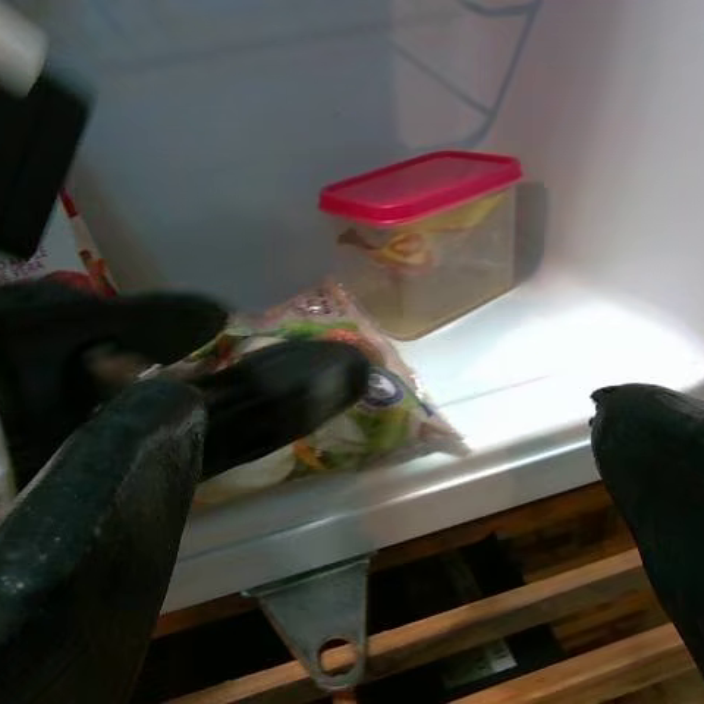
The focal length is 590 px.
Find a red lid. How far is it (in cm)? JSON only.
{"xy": [407, 191], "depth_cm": 29.5}
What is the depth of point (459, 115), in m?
0.35
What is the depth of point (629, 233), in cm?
24.8
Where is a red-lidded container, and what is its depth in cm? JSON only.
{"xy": [426, 220], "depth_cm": 29.4}
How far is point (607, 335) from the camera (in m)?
0.26
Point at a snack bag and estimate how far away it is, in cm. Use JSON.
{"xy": [390, 429], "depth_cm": 22.9}
